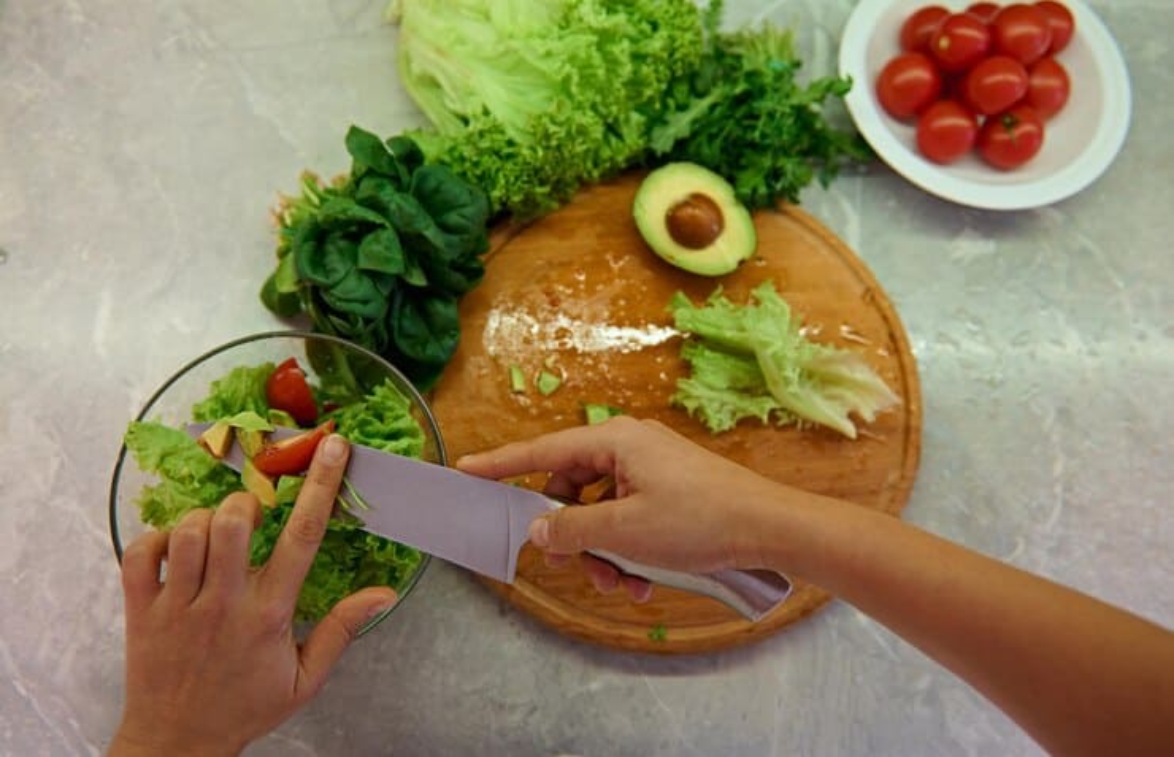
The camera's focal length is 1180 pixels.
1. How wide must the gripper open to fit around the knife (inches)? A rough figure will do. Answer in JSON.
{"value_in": 2}
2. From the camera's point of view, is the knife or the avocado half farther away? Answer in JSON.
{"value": "avocado half"}
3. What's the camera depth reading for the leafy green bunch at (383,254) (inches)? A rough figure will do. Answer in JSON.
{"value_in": 27}
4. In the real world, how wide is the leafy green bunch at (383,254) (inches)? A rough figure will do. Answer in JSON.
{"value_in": 5}
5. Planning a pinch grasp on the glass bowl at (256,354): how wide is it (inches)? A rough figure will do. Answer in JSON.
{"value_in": 7}
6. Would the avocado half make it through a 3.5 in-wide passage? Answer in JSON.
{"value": true}
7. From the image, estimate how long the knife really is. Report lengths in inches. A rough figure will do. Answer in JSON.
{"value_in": 13}
